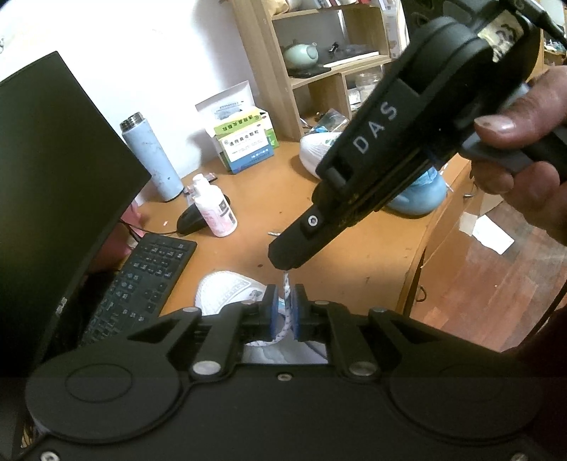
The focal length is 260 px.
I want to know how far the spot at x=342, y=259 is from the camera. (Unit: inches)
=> Approximately 13.2in.
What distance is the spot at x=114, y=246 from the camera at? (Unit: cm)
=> Roughly 44.6cm.
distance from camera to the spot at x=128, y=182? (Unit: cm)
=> 37.9cm, roughly.
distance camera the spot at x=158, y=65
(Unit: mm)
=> It's about 478mm away.
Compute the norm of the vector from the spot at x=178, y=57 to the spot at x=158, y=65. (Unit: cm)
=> The distance is about 5.0cm.
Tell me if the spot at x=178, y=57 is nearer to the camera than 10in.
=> no
